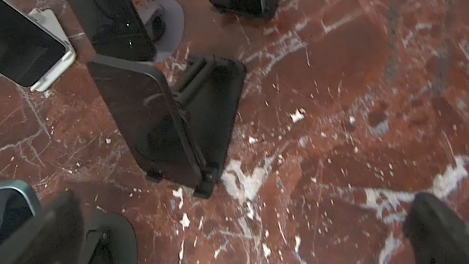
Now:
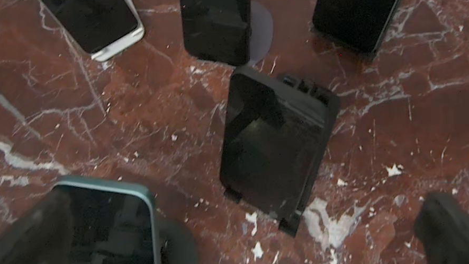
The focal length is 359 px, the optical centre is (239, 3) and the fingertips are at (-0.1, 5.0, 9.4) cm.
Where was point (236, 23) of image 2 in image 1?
[126, 22]
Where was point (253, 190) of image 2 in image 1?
[168, 168]
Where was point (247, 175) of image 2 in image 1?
[154, 155]
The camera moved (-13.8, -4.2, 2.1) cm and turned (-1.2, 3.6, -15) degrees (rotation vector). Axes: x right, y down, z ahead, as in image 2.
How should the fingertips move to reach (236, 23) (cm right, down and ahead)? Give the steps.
Same point in image 1: (126, 22)
Lens distortion: small
Without the rotation = (126, 22) rotated by (1.2, -3.6, 15) degrees = (101, -19)
Parallax in x = 101 - 236 = -135 px
Pixels from centre = 101 - 239 = -138 px
Depth = (focal length · move right - pixels from centre · move ahead) / parallax = (359 · (-13.8) - (-138) · 2.1) / (-135) = (-4954.2 - (-289.8)) / (-135) = -4664.4 / (-135) = 34.6 cm
Right of the camera = (x - centre x) · depth / focal length = (236 - 239) · 34.6 / 359 = -0.3 cm
Down from the camera = (y - centre y) · depth / focal length = (23 - 3) · 34.6 / 359 = 1.9 cm
Offset = (right, down, depth) - fingertips = (-0.3, 1.9, 34.6) - (-0.1, 5.0, 9.4) = (-0.2, -3.1, 25.2) cm
Would the fingertips close on that exact spot? no
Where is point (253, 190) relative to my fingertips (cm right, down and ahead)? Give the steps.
Same point in image 1: (168, 168)
Lens distortion: small
Without the rotation = (168, 168) rotated by (1.2, -3.6, 15) degrees = (105, 135)
Parallax in x = 105 - 253 = -148 px
Pixels from centre = 105 - 239 = -134 px
Depth = (focal length · move right - pixels from centre · move ahead) / parallax = (359 · (-13.8) - (-134) · 2.1) / (-148) = (-4954.2 - (-281.4)) / (-148) = -4672.8 / (-148) = 31.6 cm
Right of the camera ≈ 1.2 cm
Down from the camera ≈ 15.4 cm
Offset = (right, down, depth) - fingertips = (1.2, 15.4, 31.6) - (-0.1, 5.0, 9.4) = (1.3, 10.4, 22.2) cm
Would the fingertips close on that exact spot? no
